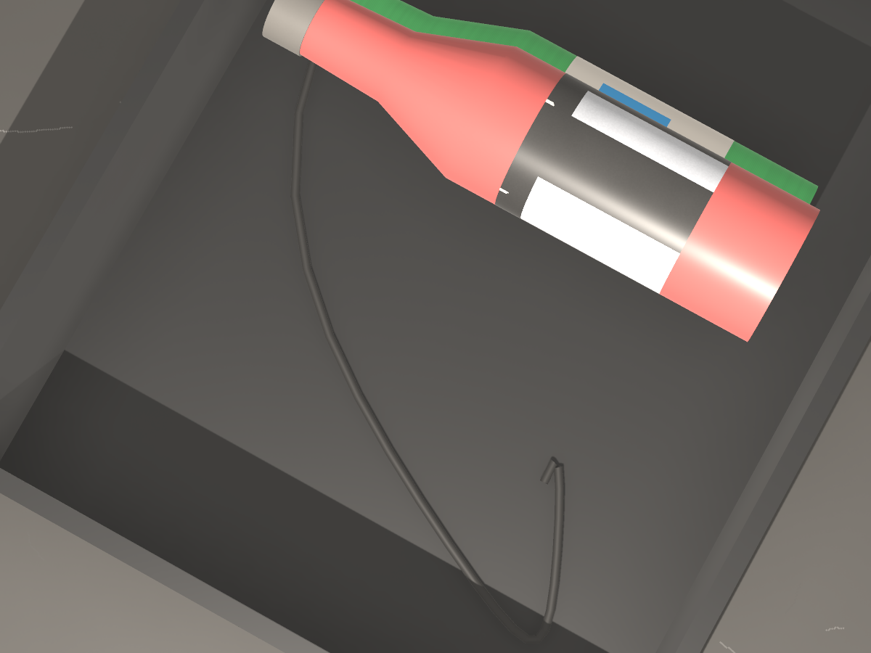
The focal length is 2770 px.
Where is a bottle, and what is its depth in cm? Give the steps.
Position in the image: (567, 159)
Edges: (494, 204), (565, 73)
Span in the image = sqrt((565 - 494)^2 + (204 - 73)^2) = 149 px
Real span: about 5.9 cm
Distance from the camera = focal length * real span / span in the image = 2770 * 5.9 / 149 = 109.7 cm
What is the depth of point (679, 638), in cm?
108.1
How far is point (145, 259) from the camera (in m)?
1.196
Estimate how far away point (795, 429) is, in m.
1.074
